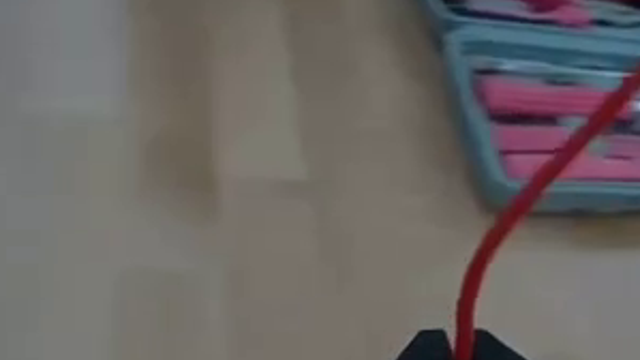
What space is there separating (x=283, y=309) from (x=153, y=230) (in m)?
0.07

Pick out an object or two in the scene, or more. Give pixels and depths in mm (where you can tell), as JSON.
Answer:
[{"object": "wire", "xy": [598, 123]}, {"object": "tool case", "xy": [598, 67], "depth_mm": 428}]

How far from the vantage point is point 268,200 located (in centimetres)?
33.5

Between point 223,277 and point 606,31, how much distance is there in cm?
31.0

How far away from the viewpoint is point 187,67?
0.38 m

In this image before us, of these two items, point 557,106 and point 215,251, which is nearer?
point 215,251

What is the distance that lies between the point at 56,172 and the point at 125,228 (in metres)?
0.04

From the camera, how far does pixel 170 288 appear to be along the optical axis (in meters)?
0.30

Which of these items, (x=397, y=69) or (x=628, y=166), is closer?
(x=628, y=166)

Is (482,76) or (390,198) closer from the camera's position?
(390,198)

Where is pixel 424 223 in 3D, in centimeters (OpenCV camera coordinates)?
(5.3, 2.2, 34.3)

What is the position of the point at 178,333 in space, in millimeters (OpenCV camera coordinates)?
(-57, 62, 284)

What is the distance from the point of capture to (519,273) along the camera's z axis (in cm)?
33.4

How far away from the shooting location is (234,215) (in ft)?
1.07

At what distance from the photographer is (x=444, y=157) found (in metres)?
0.37

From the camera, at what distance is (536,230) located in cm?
35.3

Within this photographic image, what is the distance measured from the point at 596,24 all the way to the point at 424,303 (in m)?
0.26

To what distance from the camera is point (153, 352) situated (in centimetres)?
27.7
